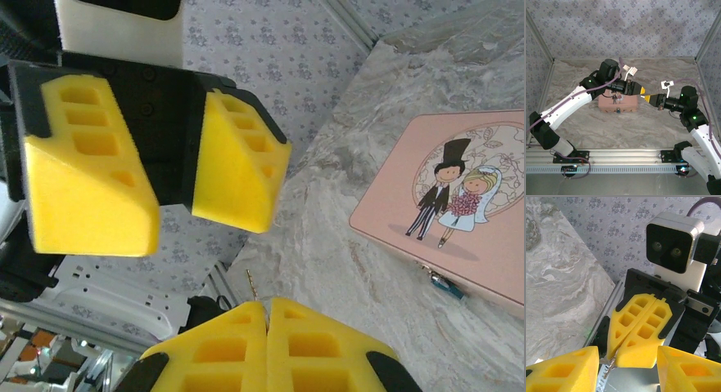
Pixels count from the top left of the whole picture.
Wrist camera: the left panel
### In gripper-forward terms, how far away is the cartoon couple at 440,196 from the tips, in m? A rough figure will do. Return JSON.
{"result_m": 0.23}

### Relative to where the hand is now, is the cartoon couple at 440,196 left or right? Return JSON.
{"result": "right"}

